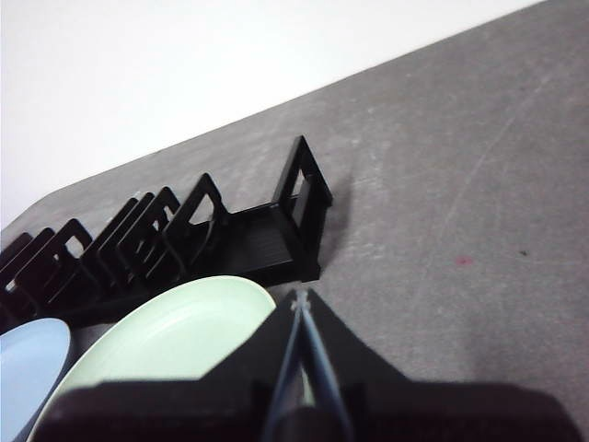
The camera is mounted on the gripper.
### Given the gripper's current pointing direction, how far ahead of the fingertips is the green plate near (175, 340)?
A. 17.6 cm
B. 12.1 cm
A

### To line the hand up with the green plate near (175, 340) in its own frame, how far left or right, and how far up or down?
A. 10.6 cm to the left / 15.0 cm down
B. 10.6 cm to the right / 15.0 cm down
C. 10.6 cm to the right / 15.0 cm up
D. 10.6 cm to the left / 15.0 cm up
A

